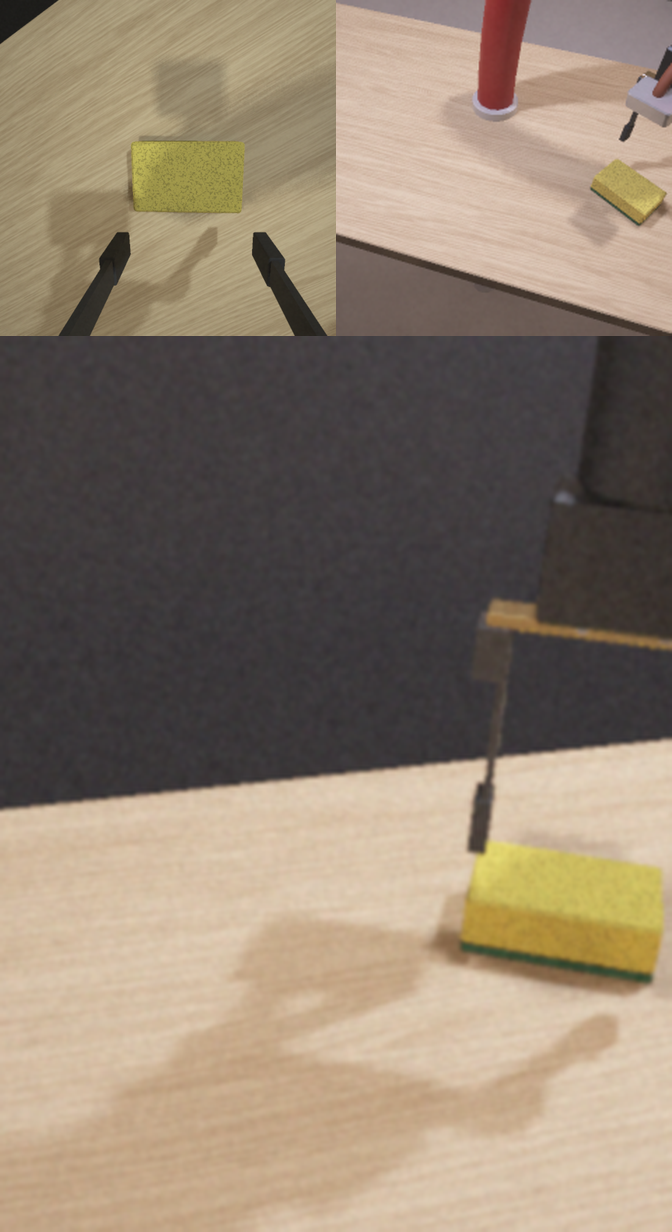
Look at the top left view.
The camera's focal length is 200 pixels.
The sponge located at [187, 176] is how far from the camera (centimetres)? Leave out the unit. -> 17.5
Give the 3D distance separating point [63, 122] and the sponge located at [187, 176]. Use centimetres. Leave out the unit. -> 14.2
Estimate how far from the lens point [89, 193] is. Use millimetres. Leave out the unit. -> 226
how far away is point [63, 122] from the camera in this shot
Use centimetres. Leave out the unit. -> 21.7
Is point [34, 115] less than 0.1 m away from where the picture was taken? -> nope
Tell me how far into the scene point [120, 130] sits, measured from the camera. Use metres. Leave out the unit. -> 0.210
